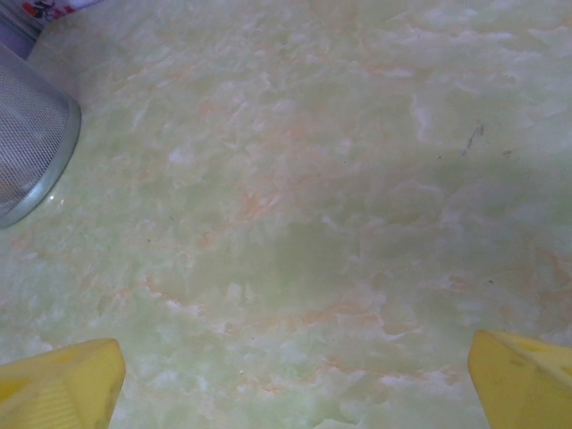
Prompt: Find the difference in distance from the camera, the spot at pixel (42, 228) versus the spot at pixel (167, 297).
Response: ~0.119 m

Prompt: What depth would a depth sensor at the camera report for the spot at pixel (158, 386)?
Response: ~0.259 m

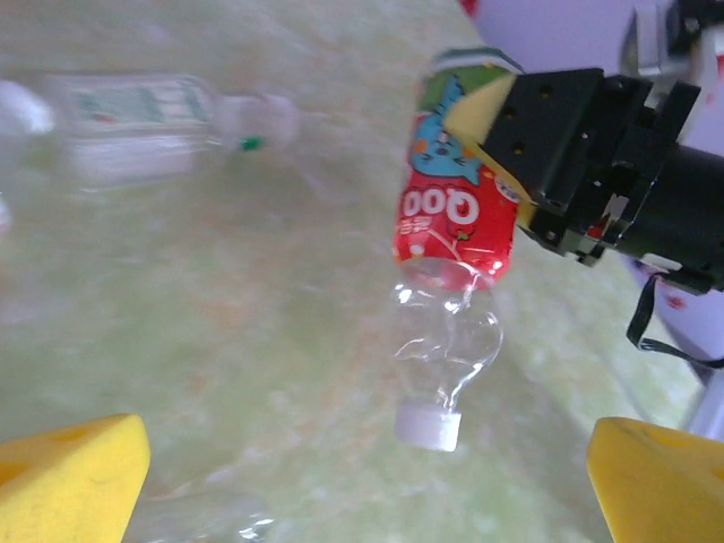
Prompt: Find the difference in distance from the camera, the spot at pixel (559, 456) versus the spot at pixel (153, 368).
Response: ~0.140 m

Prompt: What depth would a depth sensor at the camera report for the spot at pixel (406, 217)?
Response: ~0.227 m

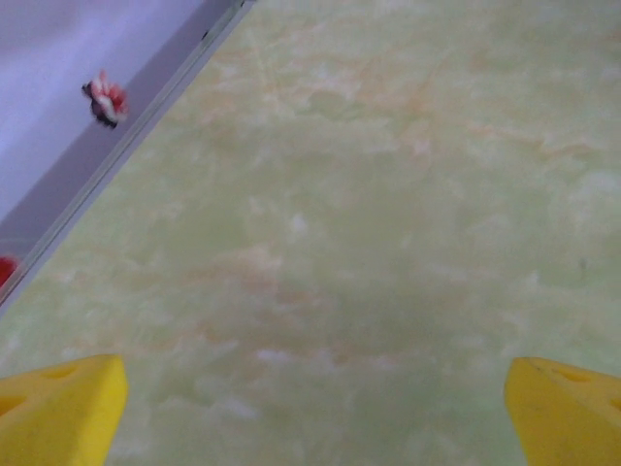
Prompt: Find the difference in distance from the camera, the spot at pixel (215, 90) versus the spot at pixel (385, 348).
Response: ~0.120 m

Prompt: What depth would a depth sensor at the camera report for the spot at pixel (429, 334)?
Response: ~0.165 m

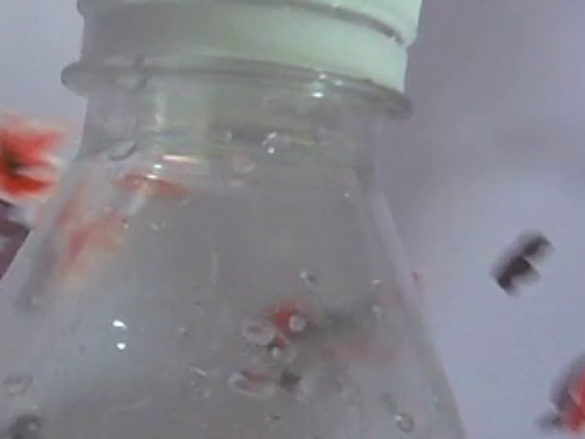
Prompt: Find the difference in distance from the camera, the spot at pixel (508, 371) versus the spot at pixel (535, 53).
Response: ~0.141 m

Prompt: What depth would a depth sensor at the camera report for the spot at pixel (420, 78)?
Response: ~0.445 m

